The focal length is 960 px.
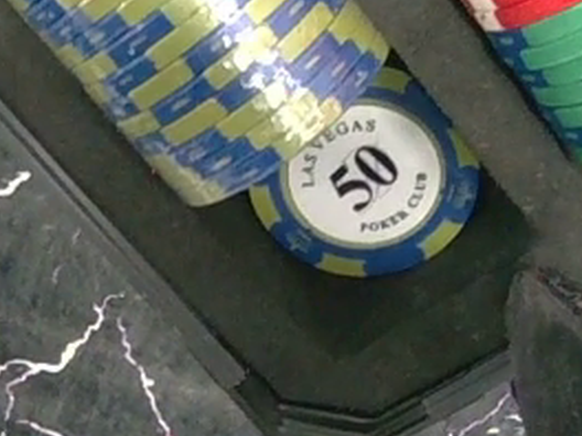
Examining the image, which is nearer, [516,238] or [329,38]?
[329,38]

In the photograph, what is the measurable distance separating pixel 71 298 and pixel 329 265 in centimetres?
7.5

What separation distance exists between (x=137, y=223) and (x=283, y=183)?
27 mm

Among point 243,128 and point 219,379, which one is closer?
point 243,128

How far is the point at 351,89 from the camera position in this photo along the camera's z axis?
128 mm

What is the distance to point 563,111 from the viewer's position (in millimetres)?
132

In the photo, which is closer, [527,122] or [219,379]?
[527,122]

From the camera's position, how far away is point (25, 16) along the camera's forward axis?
13.0 centimetres

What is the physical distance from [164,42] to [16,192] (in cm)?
9.8

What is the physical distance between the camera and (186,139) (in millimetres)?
128

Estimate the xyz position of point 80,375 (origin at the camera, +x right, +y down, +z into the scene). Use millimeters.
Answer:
(-50, 37, 228)

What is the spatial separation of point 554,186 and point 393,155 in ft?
0.094

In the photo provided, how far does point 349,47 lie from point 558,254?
0.049 m

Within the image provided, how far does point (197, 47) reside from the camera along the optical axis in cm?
12.1

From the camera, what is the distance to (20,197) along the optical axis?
208 mm

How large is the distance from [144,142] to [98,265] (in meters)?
0.087

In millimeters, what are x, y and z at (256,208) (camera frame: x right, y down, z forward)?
(-6, -2, 167)

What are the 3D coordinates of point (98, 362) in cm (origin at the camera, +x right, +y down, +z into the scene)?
(-4.5, 3.4, 22.6)

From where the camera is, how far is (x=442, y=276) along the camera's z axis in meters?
0.161

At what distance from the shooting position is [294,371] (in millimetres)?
164

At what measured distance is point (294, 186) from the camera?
0.542ft
